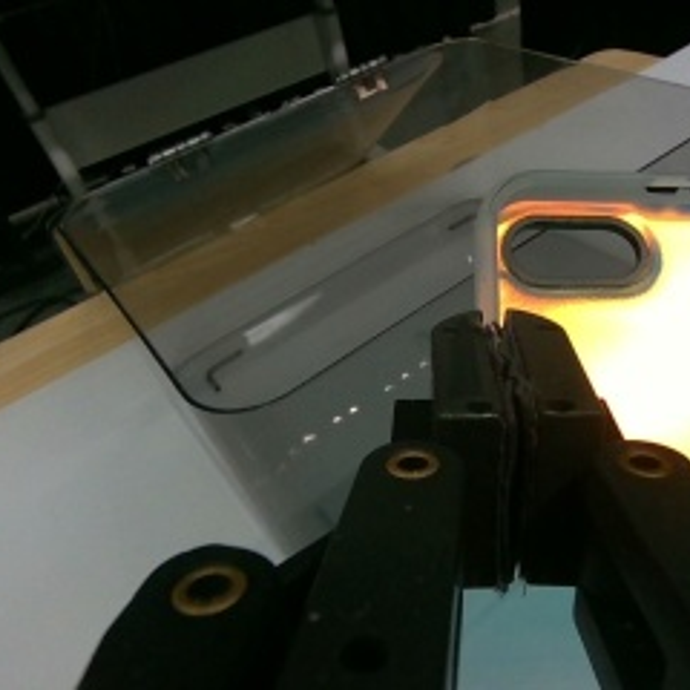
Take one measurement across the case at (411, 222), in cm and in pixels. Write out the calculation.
Actual span ≈ 26.2 cm
Edges: (176, 385), (625, 74)
Apparent span = sqrt((625 - 176)^2 + (385 - 74)^2) = 546 px
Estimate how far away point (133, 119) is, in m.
1.523
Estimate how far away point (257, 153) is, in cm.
30.5
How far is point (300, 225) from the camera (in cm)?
34.5
